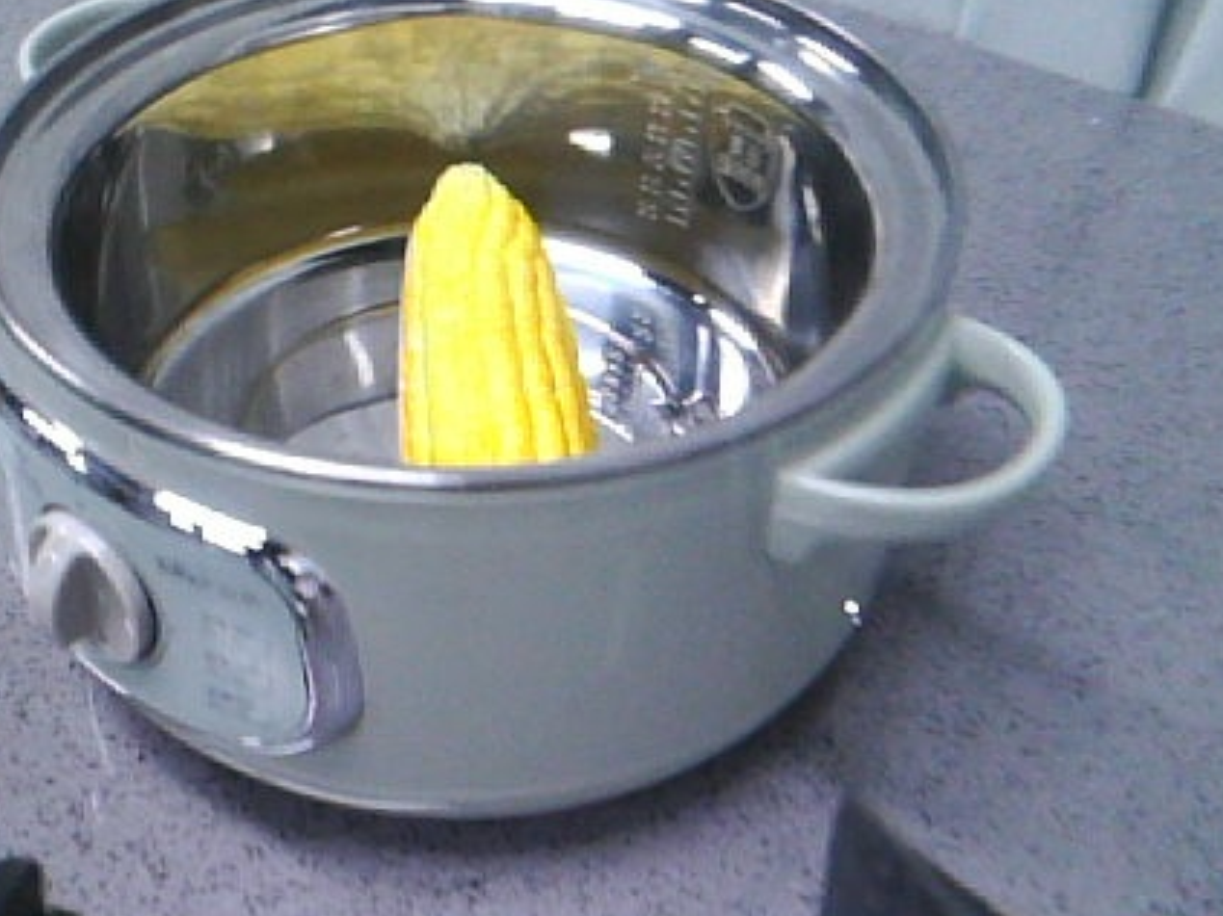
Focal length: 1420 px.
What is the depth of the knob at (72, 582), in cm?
32.9
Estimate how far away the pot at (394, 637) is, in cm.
31.8
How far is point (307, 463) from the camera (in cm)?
27.6
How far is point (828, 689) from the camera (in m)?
0.41
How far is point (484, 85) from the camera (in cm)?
43.0
